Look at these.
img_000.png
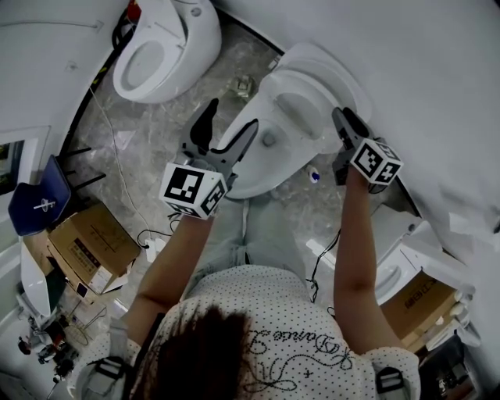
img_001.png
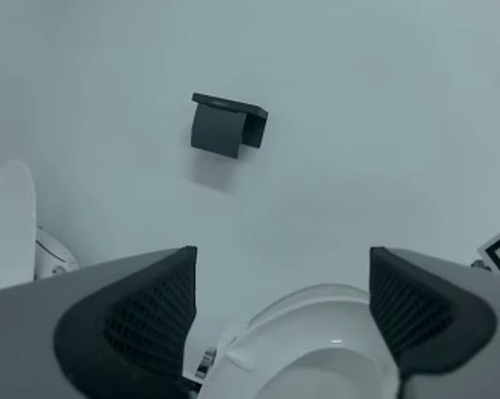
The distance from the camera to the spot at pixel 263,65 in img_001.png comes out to 0.549m.
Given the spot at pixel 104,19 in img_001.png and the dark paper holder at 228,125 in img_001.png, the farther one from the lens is the spot at pixel 104,19 in img_001.png.
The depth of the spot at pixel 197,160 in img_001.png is 0.653m.
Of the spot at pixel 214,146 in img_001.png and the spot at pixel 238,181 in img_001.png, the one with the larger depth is the spot at pixel 238,181 in img_001.png.
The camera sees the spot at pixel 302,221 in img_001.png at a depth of 0.612m.
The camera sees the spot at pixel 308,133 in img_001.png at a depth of 0.559m.
